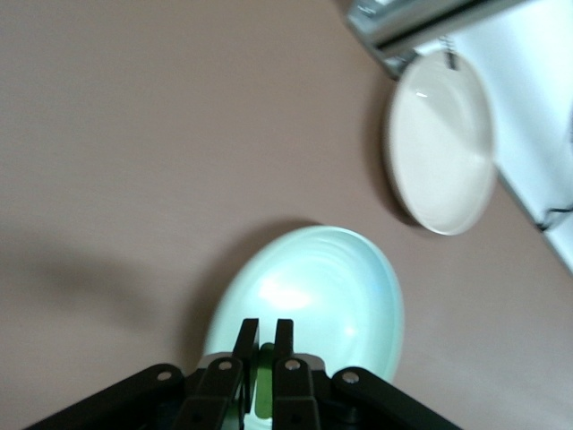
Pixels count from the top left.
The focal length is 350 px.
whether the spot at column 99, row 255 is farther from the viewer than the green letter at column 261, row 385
Yes
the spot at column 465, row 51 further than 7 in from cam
Yes
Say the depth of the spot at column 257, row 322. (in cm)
15.8 cm
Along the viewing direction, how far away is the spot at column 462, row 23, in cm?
26.7 cm
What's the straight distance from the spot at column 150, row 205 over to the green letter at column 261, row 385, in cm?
14.4 cm
